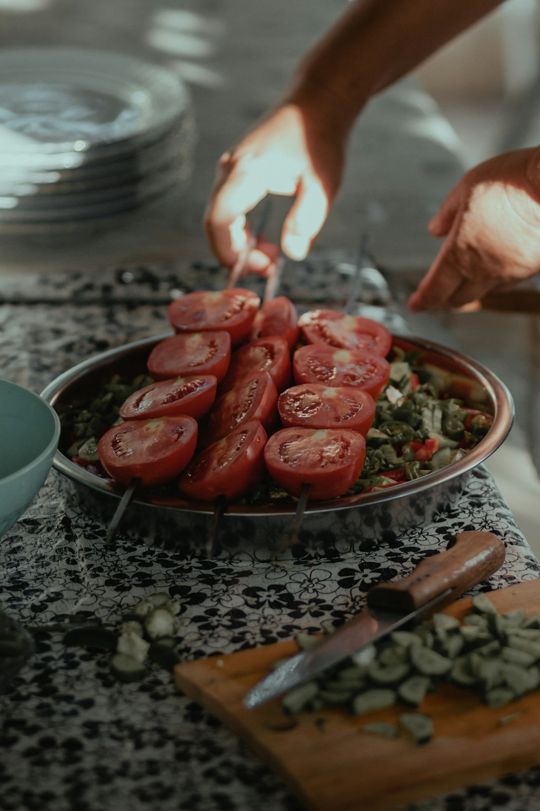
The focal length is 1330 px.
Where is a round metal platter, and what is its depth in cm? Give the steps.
Pixel: (278, 517)
Edge pixels: (65, 484), (499, 445)
Size in pixels = sqrt((499 - 65)^2 + (484 - 445)^2) = 436 px
True size ≈ 33.0 cm
Distance from the camera = focal length * true size / size in pixels = 1330 * 33.0 / 436 = 100.7 cm
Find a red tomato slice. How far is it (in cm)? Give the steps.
Pixel: (315, 460)
Edge pixels: (265, 459), (363, 461)
Size in pixels = sqrt((363 - 265)^2 + (461 - 459)^2) = 98 px
True size ≈ 7.3 cm
Distance from the camera = focal length * true size / size in pixels = 1330 * 7.3 / 98 = 99.1 cm
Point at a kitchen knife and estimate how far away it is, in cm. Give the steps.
Pixel: (392, 610)
Edge pixels: (244, 702), (499, 539)
Size in pixels = sqrt((499 - 244)^2 + (702 - 539)^2) = 303 px
True size ≈ 20.9 cm
Distance from the camera = focal length * true size / size in pixels = 1330 * 20.9 / 303 = 91.7 cm
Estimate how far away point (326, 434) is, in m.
1.017
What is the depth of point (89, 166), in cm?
147.0
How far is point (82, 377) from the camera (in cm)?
118.4
